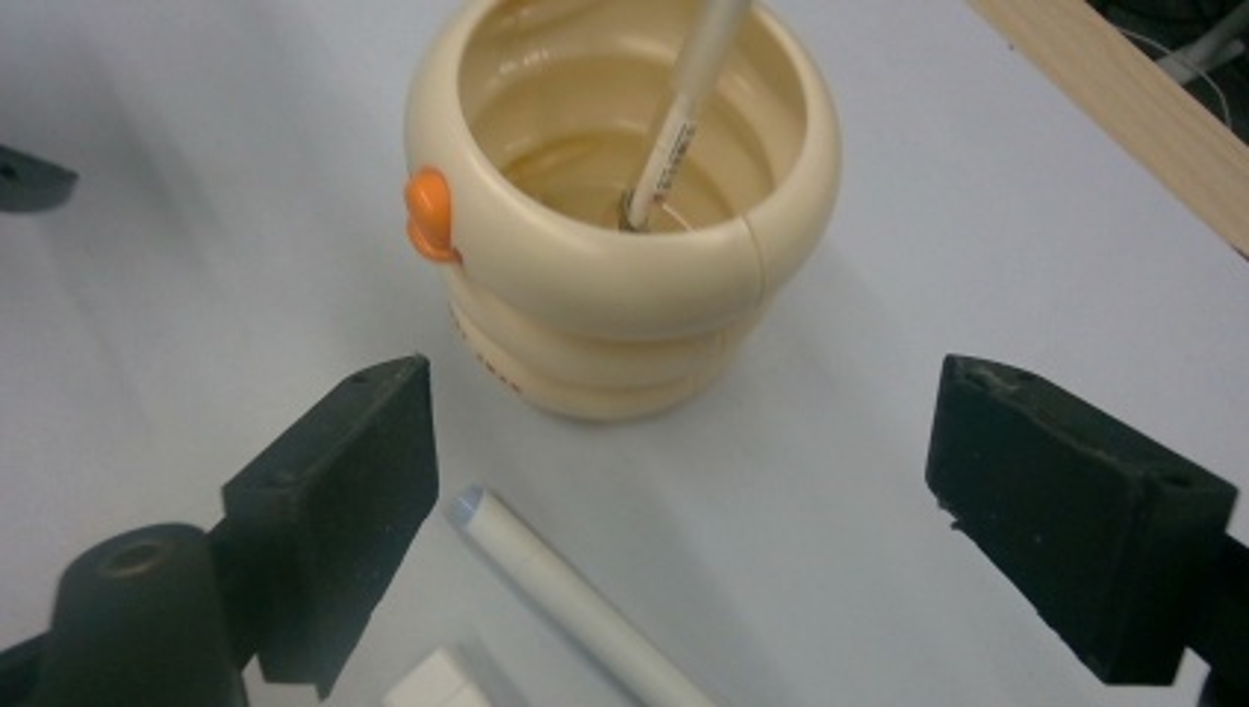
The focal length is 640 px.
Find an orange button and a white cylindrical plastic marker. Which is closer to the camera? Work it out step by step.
Orange button: pixel (428, 192), depth: about 13.1 cm
White cylindrical plastic marker: pixel (549, 581), depth: about 18.5 cm
Depths: 13.1 < 18.5
Answer: orange button
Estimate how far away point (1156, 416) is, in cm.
23.6
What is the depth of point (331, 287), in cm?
22.1
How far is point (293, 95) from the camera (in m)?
0.248
